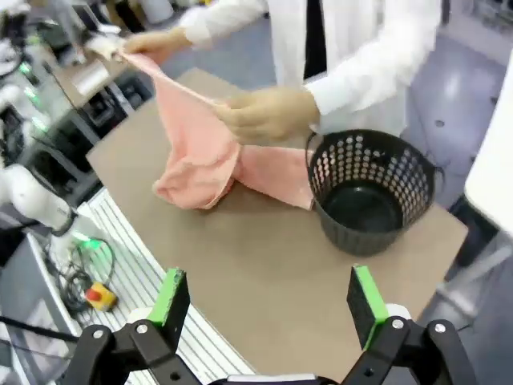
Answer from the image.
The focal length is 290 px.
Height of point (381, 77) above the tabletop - 34.9 centimetres.
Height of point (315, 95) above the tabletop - 35.2 centimetres.
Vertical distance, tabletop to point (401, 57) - 36.8 centimetres.
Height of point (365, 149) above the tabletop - 15.1 centimetres.
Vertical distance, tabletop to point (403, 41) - 38.7 centimetres.
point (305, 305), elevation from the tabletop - 0.0 centimetres.
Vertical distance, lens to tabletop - 66.8 centimetres.
